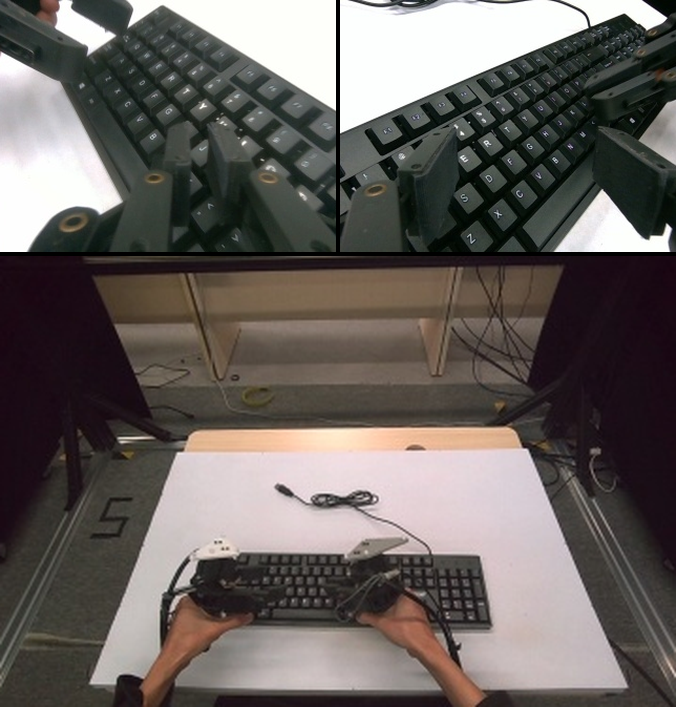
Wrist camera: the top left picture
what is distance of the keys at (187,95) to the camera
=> approx. 15.8 cm
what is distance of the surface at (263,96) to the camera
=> approx. 14.0 cm
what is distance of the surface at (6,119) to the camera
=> approx. 23.2 cm
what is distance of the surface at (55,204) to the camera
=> approx. 16.6 cm
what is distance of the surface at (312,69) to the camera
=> approx. 16.7 cm
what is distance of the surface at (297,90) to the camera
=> approx. 13.7 cm
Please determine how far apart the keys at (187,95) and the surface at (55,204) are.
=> approx. 12.2 cm
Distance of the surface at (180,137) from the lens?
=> approx. 9.1 cm
